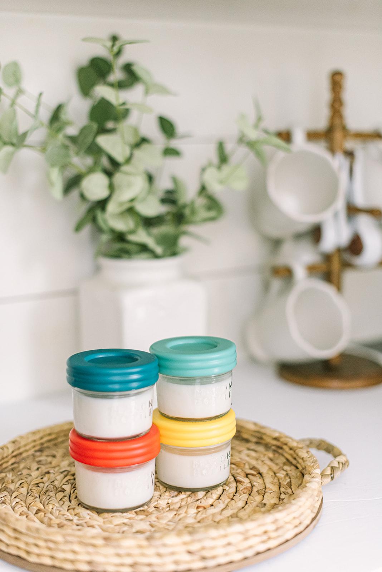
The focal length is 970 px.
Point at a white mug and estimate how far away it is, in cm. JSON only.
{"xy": [299, 324], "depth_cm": 114.6}
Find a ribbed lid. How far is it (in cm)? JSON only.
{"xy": [112, 370], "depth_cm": 67.2}
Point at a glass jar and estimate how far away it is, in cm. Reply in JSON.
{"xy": [112, 393], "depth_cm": 67.7}
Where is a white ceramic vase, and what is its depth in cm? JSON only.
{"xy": [140, 304], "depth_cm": 95.4}
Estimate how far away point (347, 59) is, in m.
1.219
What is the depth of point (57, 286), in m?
1.027
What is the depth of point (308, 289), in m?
1.127
